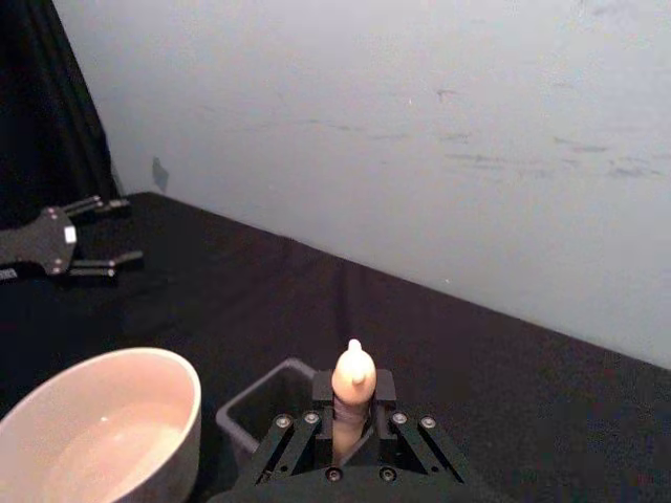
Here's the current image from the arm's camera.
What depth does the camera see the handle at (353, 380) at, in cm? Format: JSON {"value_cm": 14.2}
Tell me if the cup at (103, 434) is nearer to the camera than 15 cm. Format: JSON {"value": false}
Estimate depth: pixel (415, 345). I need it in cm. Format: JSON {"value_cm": 40.4}
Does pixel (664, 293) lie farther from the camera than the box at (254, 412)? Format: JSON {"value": true}
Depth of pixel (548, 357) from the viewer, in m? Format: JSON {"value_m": 0.374}
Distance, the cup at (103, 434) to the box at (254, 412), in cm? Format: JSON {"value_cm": 18.4}
